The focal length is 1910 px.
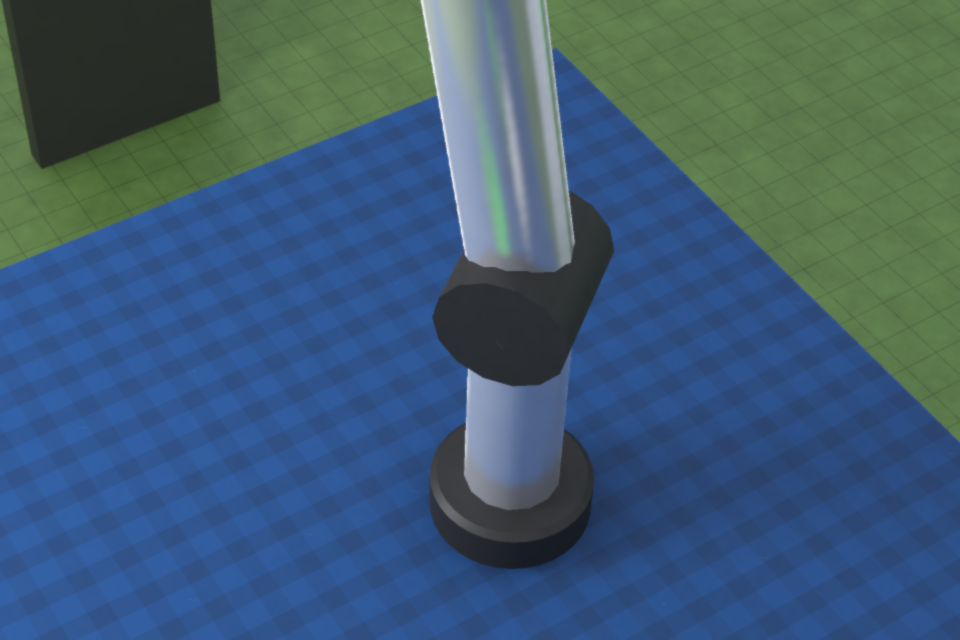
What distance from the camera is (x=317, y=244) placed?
133.3 cm

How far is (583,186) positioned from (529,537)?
1.118 ft

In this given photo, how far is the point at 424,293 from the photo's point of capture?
1.30 m

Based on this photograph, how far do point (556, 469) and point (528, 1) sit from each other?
1.128ft

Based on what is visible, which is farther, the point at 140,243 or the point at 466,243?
the point at 140,243

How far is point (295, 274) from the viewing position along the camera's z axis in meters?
1.31

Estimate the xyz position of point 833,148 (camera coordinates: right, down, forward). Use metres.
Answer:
(0.518, -0.251, 2.801)

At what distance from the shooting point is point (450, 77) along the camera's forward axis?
913 millimetres

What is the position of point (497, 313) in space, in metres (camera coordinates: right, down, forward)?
(0.009, -0.003, 0.998)

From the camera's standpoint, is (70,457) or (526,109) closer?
(526,109)

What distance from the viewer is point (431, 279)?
1.31 meters

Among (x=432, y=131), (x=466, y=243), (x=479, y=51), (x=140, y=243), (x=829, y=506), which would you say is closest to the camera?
(x=479, y=51)

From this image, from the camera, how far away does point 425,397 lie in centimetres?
124.2

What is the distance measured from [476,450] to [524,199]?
0.21 metres

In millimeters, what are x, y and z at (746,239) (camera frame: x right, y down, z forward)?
(188, -57, 1349)

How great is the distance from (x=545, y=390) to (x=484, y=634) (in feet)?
0.52

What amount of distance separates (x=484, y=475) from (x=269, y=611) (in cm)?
15.0

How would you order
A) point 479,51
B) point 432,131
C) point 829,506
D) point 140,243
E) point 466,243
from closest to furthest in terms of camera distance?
point 479,51 < point 466,243 < point 829,506 < point 140,243 < point 432,131

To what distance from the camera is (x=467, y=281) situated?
0.99 m

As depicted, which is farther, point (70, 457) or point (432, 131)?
point (432, 131)

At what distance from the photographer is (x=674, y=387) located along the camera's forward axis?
1254 millimetres

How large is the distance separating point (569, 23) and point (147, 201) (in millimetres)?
736

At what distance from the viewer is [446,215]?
135.6 centimetres
